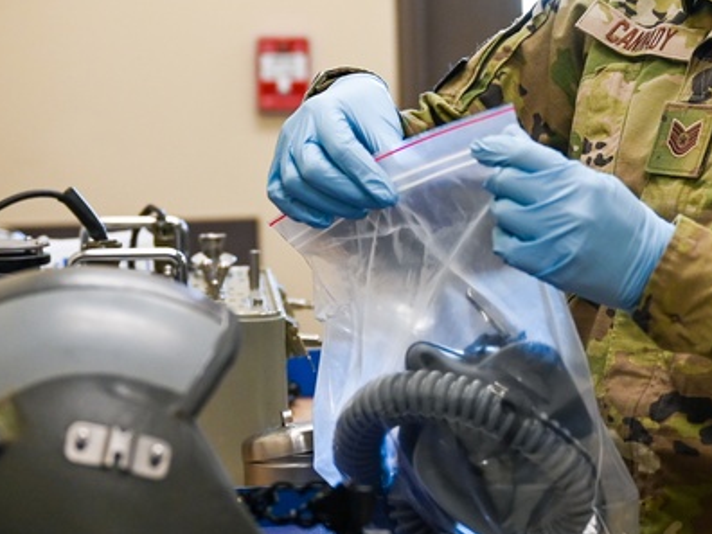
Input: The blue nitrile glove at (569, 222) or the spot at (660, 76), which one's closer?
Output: The blue nitrile glove at (569, 222)
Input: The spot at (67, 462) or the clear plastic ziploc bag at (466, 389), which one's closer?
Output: The spot at (67, 462)
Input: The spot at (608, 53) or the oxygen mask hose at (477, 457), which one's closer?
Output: The oxygen mask hose at (477, 457)
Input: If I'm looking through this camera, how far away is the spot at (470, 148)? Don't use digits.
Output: One hundred ninety-three centimetres
